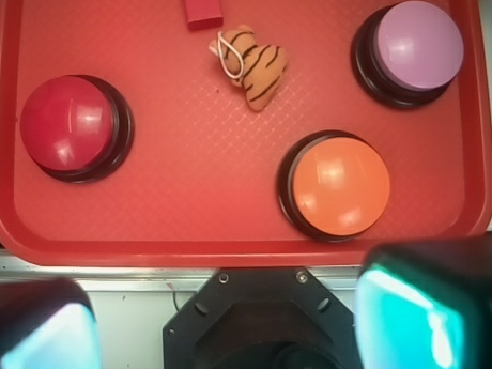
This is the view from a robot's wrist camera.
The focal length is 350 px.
Prompt: The orange button width in cm?
Response: 7.1

